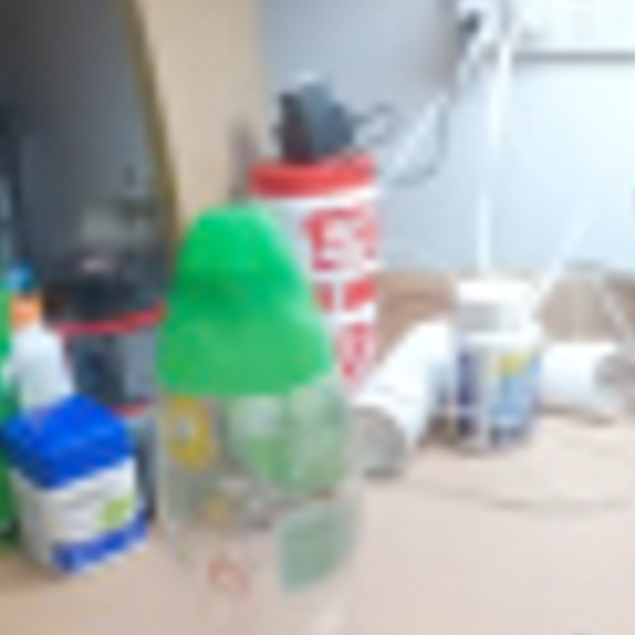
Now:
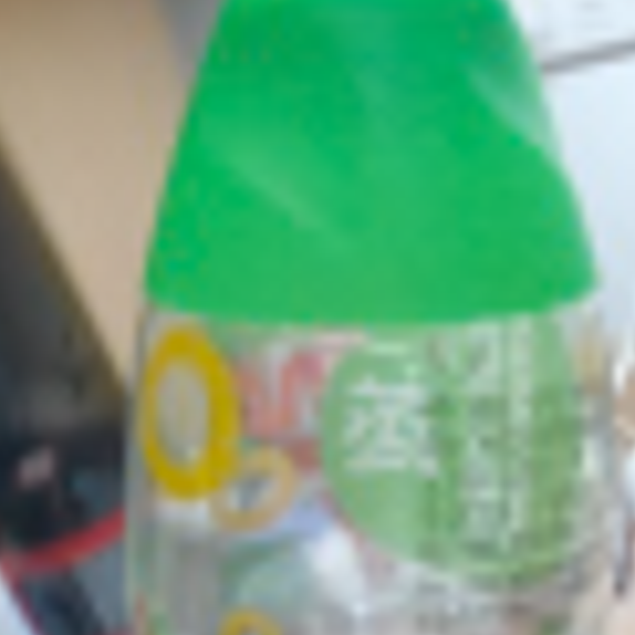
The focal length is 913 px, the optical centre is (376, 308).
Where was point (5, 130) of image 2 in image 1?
[145, 4]
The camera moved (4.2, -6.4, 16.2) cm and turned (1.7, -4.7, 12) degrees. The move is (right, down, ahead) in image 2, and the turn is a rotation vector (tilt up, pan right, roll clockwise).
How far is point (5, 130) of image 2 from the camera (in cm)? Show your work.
Same point in image 1: (145, 4)
Lens distortion: too large to triangulate
Depth by eye ≈ 42.0 cm
